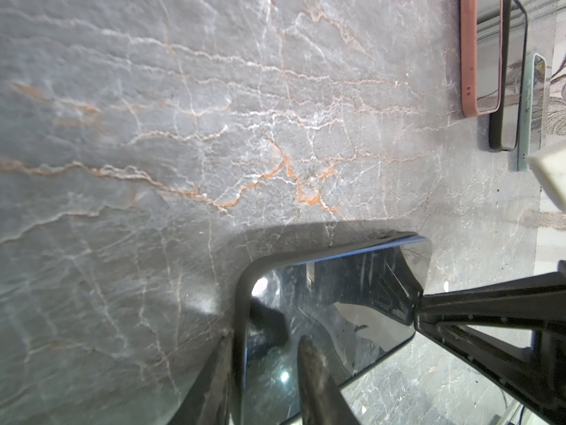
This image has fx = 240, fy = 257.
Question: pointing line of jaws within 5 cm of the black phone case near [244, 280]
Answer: Yes

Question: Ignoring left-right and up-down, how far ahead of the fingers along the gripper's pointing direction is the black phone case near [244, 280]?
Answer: 1.3 cm

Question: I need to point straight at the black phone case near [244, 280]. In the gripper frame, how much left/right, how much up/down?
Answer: Left: 0.6 cm; up: 2.1 cm

